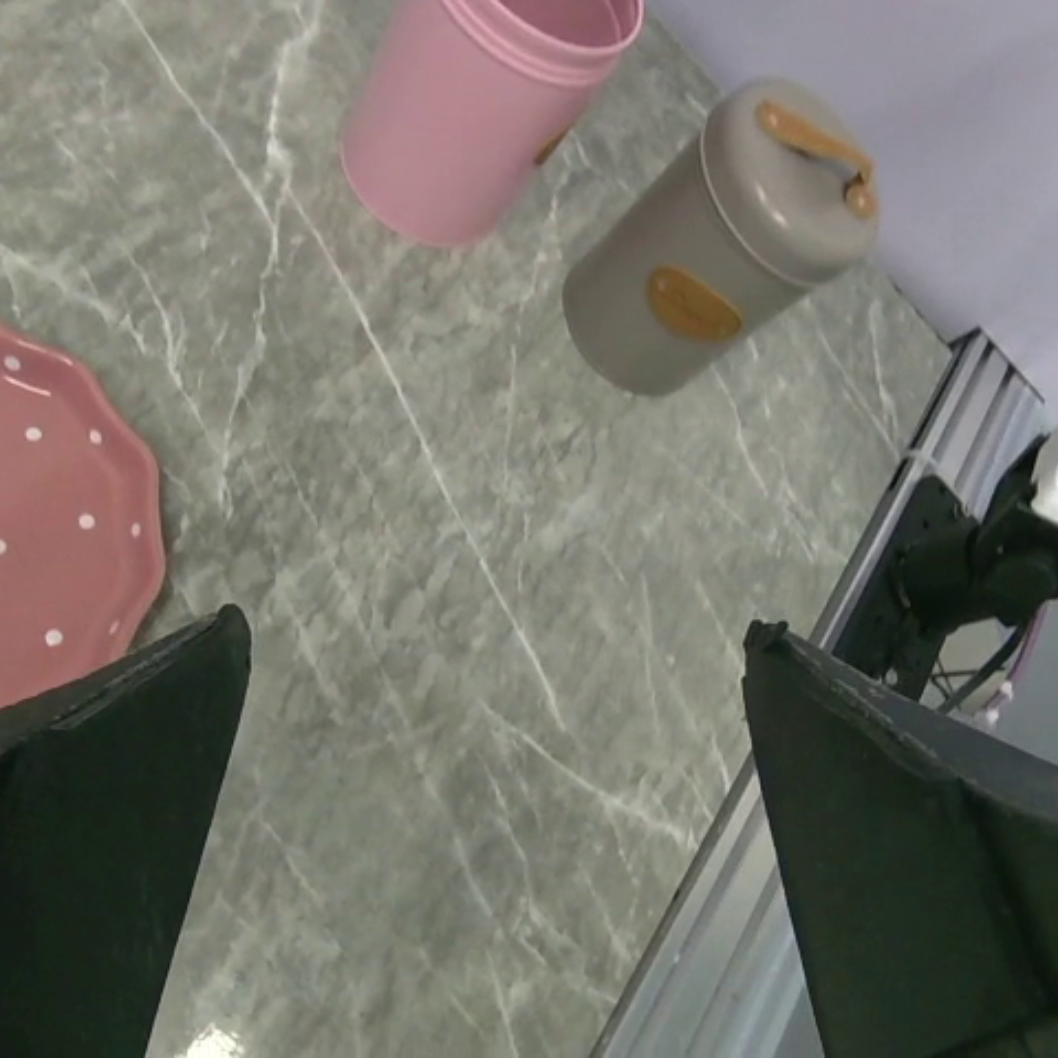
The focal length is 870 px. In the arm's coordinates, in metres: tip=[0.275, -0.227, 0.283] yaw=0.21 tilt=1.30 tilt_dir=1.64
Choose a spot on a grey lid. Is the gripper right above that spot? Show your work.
Grey lid: pixel (779, 197)
Spot straight below the gripper: (236, 779)
Offset right in the picture ~ 0.188 m
Offset up in the picture ~ 0.265 m
Picture right, in the arm's axes = (cos(yaw), sin(yaw)) = (cos(0.21), sin(0.21)) = (0.978, 0.208)
Picture up, in the arm's axes = (-sin(yaw), cos(yaw)) = (-0.208, 0.978)
Move = offset right * picture right + offset up * picture up = 0.188 * (0.978, 0.208) + 0.265 * (-0.208, 0.978) = (0.129, 0.298) m
Target = tip + move = (0.275, -0.227) + (0.129, 0.298) = (0.404, 0.071) m
Distance to move = sqrt(0.129**2 + 0.298**2) = 0.325 m
Lined up (within 0.02 m)? 0.325 >= 0.02, so no
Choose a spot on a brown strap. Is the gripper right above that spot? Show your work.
Brown strap: pixel (792, 131)
Spot straight below the gripper: (236, 779)
Offset right in the picture ~ 0.193 m
Offset up in the picture ~ 0.301 m
Picture right, in the arm's axes = (cos(yaw), sin(yaw)) = (cos(0.21), sin(0.21)) = (0.978, 0.208)
Picture up, in the arm's axes = (-sin(yaw), cos(yaw)) = (-0.208, 0.978)
Move = offset right * picture right + offset up * picture up = 0.193 * (0.978, 0.208) + 0.301 * (-0.208, 0.978) = (0.126, 0.335) m
Target = tip + move = (0.275, -0.227) + (0.126, 0.335) = (0.401, 0.108) m
Distance to move = sqrt(0.126**2 + 0.335**2) = 0.358 m
Lined up (within 0.02 m)? 0.358 >= 0.02, so no
